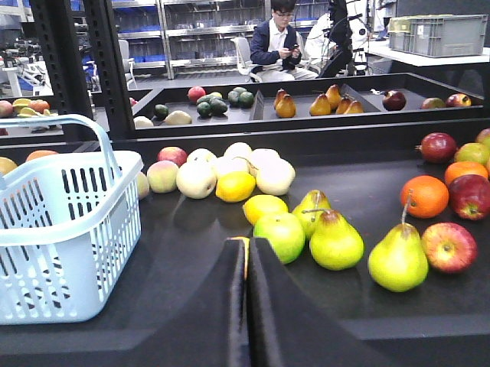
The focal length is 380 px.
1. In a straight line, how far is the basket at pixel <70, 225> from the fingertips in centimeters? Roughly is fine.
35 cm.
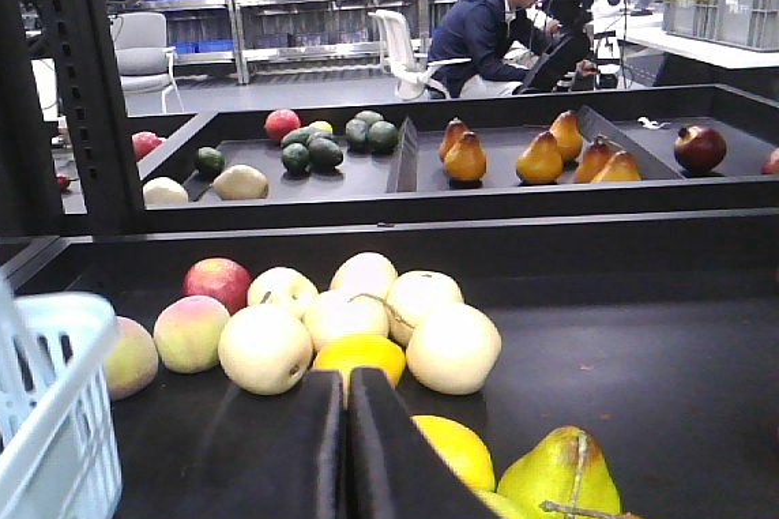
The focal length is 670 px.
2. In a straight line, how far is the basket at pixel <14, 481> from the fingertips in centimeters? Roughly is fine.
26 cm.
